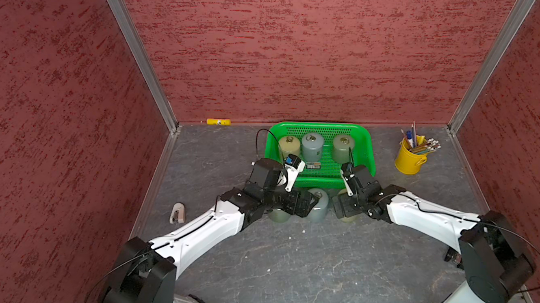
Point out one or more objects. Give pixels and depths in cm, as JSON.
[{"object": "yellow glue stick", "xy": [220, 121], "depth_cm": 124.7}, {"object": "small beige clip object", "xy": [178, 209], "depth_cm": 96.0}]
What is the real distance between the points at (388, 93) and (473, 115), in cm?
34.5
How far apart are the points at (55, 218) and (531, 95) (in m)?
1.295
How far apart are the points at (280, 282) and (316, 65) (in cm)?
72.0
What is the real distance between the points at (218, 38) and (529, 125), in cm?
99.8
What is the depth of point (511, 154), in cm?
94.5
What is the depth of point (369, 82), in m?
1.111
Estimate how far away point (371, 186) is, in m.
0.719
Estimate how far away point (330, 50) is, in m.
0.998
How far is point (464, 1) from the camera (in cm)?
88.0
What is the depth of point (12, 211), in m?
0.574
